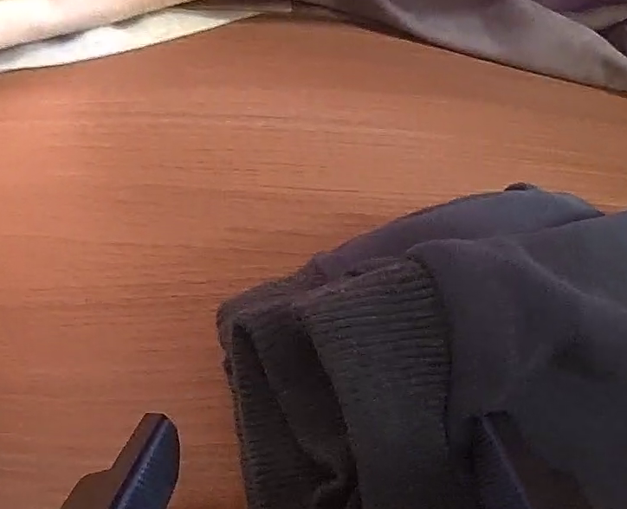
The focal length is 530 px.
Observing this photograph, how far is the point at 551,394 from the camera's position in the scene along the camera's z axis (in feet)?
0.409

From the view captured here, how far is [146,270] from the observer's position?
0.614 feet

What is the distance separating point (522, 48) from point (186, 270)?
27.4 centimetres

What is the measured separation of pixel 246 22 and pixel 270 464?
272 mm

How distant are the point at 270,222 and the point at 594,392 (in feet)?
0.443

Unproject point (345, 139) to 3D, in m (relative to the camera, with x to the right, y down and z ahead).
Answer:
(0.015, -0.055, 0.248)

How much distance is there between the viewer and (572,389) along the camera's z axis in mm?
127

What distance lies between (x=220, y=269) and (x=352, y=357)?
0.093 meters

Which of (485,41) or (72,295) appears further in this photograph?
(485,41)

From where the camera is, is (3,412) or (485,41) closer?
(3,412)

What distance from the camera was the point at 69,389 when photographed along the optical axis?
0.155 m

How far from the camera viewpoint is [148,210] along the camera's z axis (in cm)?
20.4

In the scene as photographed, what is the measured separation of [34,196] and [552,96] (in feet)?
1.017

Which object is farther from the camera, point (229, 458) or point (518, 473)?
point (229, 458)

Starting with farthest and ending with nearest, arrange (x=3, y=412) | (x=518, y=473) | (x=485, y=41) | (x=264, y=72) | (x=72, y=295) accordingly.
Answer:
1. (x=485, y=41)
2. (x=264, y=72)
3. (x=72, y=295)
4. (x=3, y=412)
5. (x=518, y=473)

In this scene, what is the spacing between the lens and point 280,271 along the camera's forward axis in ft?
0.641

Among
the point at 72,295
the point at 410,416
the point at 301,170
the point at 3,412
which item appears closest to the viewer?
the point at 410,416

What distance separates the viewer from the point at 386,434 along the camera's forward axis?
10.7 cm

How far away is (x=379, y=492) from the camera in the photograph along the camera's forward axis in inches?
4.10

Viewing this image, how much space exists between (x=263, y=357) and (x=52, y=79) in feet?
0.713

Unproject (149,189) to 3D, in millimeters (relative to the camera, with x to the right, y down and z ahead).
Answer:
(-68, -27, 211)

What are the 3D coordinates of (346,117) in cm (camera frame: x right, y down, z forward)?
(1.6, -6.9, 26.0)

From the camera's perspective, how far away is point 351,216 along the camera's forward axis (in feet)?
0.716
